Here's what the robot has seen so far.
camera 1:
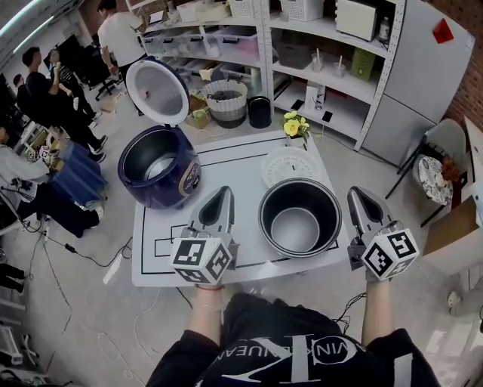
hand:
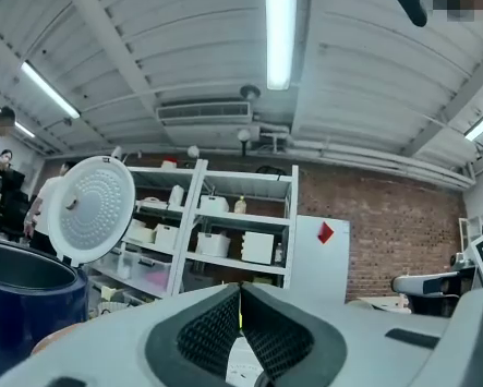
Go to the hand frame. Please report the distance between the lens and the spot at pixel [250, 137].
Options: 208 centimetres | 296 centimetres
208 centimetres
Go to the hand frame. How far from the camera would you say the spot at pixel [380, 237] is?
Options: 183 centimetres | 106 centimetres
183 centimetres
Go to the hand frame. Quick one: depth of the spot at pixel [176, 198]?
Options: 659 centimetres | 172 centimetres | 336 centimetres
172 centimetres
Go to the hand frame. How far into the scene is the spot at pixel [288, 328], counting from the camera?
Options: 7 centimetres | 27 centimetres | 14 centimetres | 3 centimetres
7 centimetres
